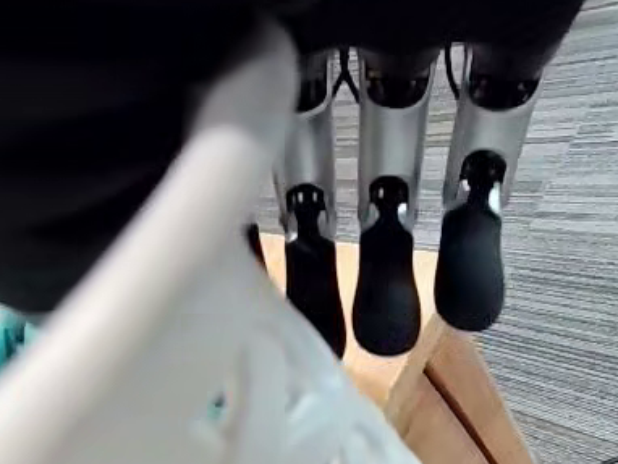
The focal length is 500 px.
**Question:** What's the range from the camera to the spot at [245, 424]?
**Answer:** roughly 6.6 cm

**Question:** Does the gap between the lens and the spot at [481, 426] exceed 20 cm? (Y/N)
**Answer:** Y

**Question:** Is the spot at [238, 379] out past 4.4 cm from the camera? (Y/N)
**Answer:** Y

